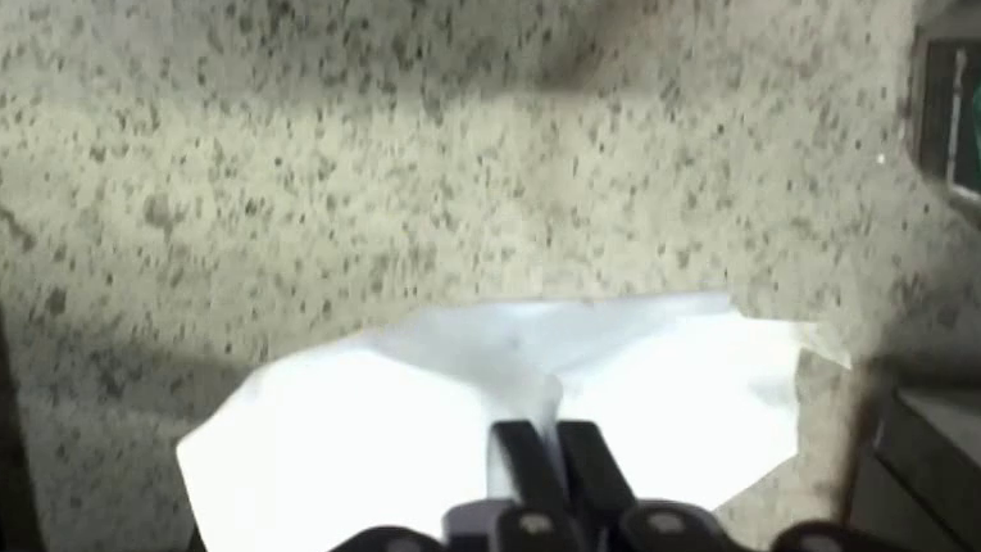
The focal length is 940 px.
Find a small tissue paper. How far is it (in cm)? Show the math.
Position in the image: (340, 460)
Endpoints: (181, 474), (799, 370)
Span in the image = √((799 − 181)² + (474 − 370)²) = 627 px
Physical span ≈ 13.2 cm
Distance = focal length × physical span / span in the image = 940 × 13.2 / 627 = 19.8 cm
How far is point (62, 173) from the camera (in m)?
0.354
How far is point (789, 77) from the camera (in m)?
0.318
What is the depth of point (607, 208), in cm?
33.9
